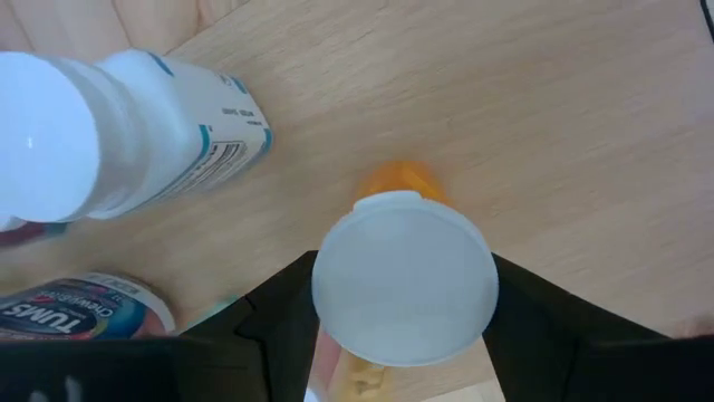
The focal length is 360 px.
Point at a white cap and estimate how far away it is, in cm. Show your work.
Location: (405, 277)
Edge pixels: (323, 241), (487, 323)
Size in the image = √((487 - 323)² + (323 - 241)²) = 183 px
True size ≈ 4.3 cm
Depth = focal length × true size / size in the image = 360 × 4.3 / 183 = 8.5 cm
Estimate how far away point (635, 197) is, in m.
0.140
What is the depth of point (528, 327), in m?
0.073
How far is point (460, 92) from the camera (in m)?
0.143
